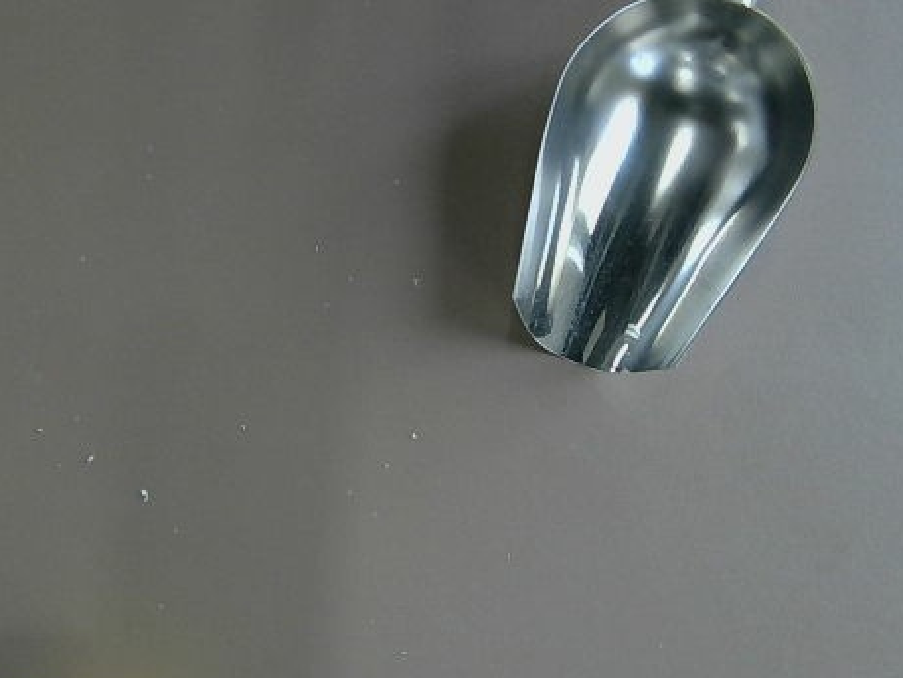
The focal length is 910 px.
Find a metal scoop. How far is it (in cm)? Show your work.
Location: (678, 131)
Opposite edges: (573, 54), (812, 114)
Apparent span = sqrt((812 - 573)**2 + (114 - 54)**2) = 246 px
Actual span ~ 9.0 cm
Distance from the camera = focal length * actual span / apparent span = 910 * 9.0 / 246 = 33.3 cm
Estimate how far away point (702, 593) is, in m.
0.37
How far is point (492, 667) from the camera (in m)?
0.37
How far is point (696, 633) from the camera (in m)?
0.36
